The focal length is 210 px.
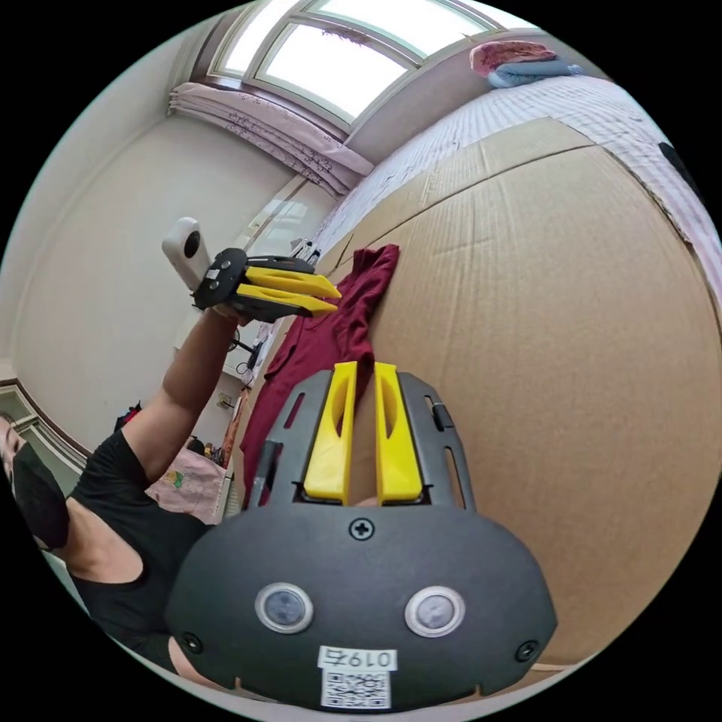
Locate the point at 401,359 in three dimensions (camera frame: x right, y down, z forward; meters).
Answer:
(0.073, -0.017, 0.382)

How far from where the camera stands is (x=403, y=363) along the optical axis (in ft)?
1.227

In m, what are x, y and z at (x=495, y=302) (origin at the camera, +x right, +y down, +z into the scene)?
(0.197, -0.097, 0.262)

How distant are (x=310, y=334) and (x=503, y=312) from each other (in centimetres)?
68.0

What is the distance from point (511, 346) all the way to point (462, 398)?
0.309 ft

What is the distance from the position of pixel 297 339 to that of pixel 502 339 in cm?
85.0

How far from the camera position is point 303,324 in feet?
3.123

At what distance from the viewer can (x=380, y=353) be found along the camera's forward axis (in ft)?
1.441

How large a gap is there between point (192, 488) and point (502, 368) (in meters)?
3.021

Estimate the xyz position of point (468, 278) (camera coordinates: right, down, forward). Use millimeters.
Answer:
(187, -157, 318)

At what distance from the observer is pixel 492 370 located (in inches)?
9.31

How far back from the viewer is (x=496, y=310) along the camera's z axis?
0.257 metres

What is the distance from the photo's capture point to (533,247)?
0.715 ft

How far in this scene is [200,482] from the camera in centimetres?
181.2

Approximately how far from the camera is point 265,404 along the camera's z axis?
2.979 feet

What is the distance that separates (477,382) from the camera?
9.81 inches

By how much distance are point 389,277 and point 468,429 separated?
16.96 inches
